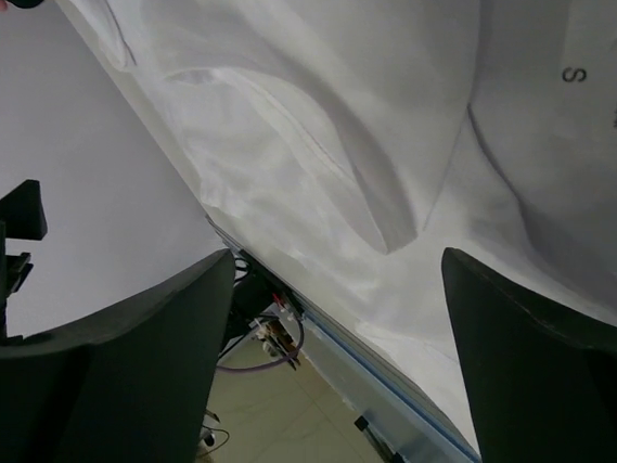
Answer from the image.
how far ahead along the gripper direction is the white t-shirt at (318, 105)
Write numbers in words.
Six centimetres
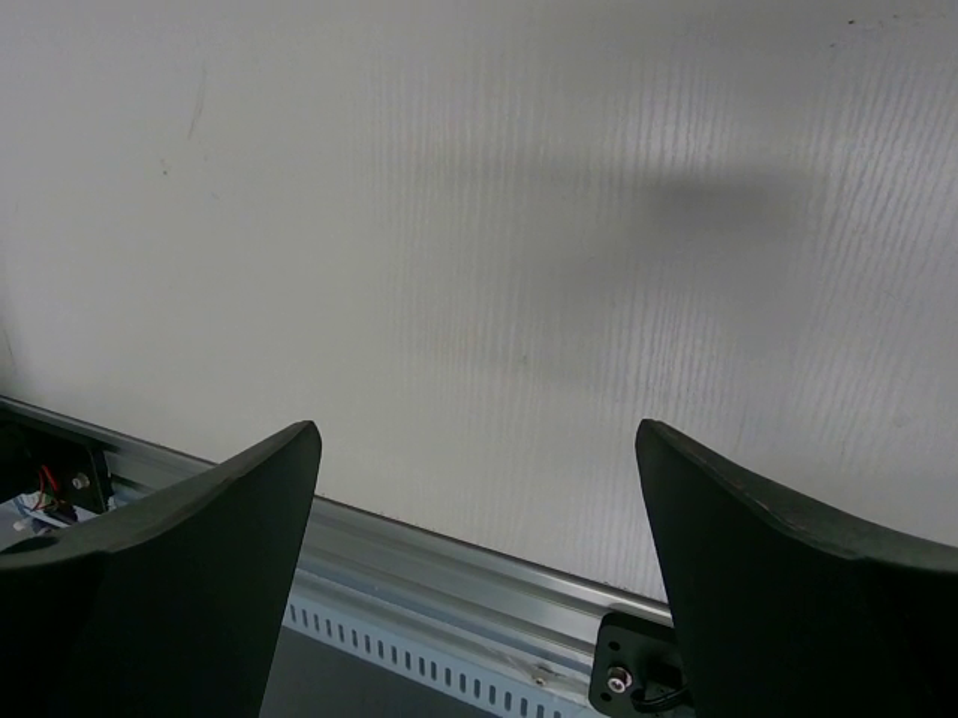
how far ahead along the gripper direction is the rail at (449, 576)
Write numbers in words.
Five centimetres
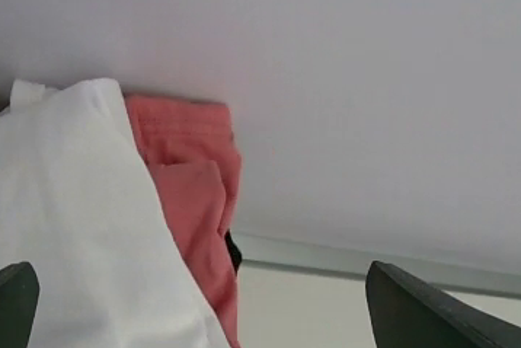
how far ahead along the gripper direction is the pink shirt at (195, 187)
Write numbers in words.
Ten centimetres
